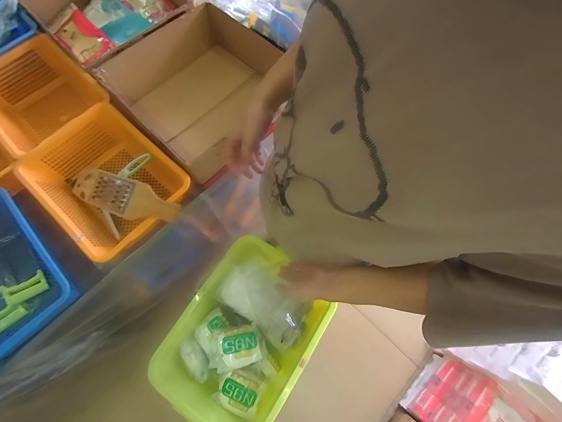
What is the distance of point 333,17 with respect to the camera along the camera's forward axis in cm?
24.5

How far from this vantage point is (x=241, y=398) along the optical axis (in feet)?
2.737

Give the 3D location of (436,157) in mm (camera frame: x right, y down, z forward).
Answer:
(111, -38, 201)

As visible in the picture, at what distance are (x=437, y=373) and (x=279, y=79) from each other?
1311 mm

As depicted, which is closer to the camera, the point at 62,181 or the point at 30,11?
the point at 62,181

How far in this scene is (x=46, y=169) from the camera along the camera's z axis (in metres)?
0.730

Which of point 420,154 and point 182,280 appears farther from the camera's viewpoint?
point 182,280

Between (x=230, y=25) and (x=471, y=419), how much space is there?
1.501 m

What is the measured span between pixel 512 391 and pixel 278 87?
1.206 meters

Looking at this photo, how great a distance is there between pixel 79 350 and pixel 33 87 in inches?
32.29

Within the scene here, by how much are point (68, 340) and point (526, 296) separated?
3.227 feet

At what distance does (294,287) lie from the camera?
22.00 inches

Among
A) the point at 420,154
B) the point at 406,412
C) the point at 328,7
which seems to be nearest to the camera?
the point at 420,154

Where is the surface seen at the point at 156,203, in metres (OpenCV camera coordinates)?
(-0.283, -0.017, 0.644)

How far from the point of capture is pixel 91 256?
24.37 inches

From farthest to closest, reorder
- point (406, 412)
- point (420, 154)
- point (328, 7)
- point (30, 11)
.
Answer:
point (406, 412) > point (30, 11) > point (328, 7) > point (420, 154)

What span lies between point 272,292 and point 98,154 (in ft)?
2.144

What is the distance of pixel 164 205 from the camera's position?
2.092 feet

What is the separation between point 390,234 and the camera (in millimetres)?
298

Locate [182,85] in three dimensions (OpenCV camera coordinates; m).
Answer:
(-0.311, -0.399, 0.894)

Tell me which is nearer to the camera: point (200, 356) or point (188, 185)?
point (188, 185)

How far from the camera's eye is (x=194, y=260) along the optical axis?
107.1 centimetres

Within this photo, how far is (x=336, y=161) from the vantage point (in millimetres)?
306
